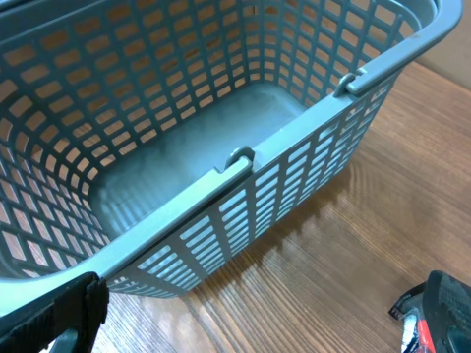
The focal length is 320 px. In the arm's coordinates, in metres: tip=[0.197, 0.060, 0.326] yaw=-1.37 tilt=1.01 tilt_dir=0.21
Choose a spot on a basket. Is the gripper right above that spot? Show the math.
Basket: pixel (160, 117)
Going straight down, the gripper lands at: (266, 351)
Offset right in the image ≈ -0.163 m
Offset up in the image ≈ 0.310 m
Image right, in the arm's axes = (cos(yaw), sin(yaw)) = (cos(-1.37), sin(-1.37)) = (0.199, -0.980)
Image up, in the arm's axes = (-sin(yaw), cos(yaw)) = (0.980, 0.199)
Move = offset right · image right + offset up · image up = -0.163 · (0.199, -0.980) + 0.310 · (0.980, 0.199) = (0.271, 0.221) m
Target = tip + move = (0.197, 0.060) + (0.271, 0.221) = (0.468, 0.281) m
Length of the move = √(0.271² + 0.221²) = 0.350 m
Lined up (within 0.02 m)? 0.350 ≥ 0.02, so no
